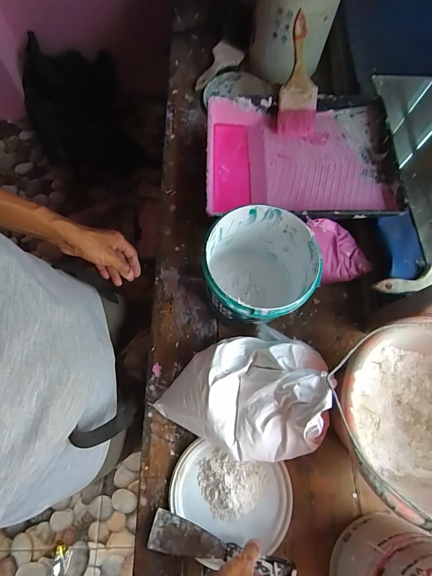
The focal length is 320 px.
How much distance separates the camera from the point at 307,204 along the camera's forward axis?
2.036ft

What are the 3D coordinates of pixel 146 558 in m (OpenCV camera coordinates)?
(-0.100, 0.390, 0.459)

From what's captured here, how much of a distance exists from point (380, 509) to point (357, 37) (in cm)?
93.0

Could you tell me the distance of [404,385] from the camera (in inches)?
20.18

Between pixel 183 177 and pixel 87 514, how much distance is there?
116.7 centimetres

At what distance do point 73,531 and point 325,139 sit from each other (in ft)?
4.630

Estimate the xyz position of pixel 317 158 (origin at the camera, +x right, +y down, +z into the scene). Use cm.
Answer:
(20.9, -26.6, 65.3)

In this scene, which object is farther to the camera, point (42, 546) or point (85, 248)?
point (42, 546)

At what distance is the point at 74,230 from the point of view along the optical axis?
43.6 cm

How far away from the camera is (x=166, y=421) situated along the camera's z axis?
0.519 meters

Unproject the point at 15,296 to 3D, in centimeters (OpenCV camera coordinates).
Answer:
(-16.1, 0.7, 25.5)

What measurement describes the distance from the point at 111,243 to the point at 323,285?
0.389m

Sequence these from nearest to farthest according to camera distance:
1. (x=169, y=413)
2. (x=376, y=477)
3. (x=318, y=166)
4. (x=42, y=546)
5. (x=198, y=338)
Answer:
(x=376, y=477), (x=169, y=413), (x=198, y=338), (x=318, y=166), (x=42, y=546)

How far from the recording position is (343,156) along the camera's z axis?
2.129 feet

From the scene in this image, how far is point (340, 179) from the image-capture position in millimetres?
634

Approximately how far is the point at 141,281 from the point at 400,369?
1.014 metres

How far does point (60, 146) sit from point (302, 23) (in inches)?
52.98

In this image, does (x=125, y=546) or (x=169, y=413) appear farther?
(x=125, y=546)

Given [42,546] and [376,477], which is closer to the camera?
[376,477]

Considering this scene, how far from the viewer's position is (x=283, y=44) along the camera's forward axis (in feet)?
2.423

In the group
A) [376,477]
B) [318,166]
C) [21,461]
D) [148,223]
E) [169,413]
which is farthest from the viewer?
[148,223]

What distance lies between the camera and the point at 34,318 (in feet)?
0.866

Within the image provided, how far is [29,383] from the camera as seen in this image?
0.253 metres
